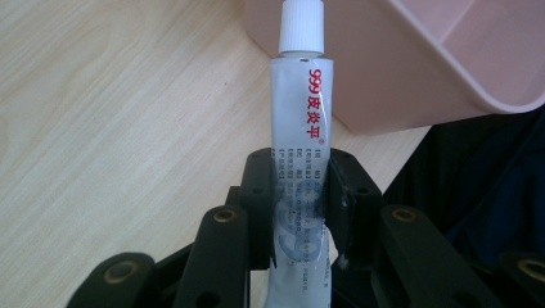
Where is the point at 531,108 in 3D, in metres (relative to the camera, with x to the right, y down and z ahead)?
(0.107, -0.019, 0.114)

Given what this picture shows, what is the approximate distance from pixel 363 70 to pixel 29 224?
9.12 inches

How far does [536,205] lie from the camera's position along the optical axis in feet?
0.927

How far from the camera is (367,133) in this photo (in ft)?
0.705

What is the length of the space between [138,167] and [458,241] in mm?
335

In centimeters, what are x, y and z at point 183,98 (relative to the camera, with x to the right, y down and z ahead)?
(-6.6, -4.1, 20.8)

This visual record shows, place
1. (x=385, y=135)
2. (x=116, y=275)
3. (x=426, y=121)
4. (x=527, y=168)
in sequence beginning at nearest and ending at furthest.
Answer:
(x=116, y=275), (x=426, y=121), (x=385, y=135), (x=527, y=168)

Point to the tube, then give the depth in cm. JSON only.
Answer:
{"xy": [300, 154], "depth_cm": 9.6}

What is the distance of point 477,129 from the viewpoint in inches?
12.89

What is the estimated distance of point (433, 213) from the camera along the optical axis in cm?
33.3

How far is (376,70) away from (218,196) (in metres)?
0.138

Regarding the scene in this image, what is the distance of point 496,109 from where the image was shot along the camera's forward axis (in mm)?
110

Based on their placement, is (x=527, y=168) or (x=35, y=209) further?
(x=527, y=168)

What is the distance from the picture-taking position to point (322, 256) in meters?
0.101

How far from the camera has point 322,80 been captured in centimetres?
9.1

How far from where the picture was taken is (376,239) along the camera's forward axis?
76 mm

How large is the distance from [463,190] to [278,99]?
0.322m

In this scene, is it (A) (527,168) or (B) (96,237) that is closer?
(B) (96,237)
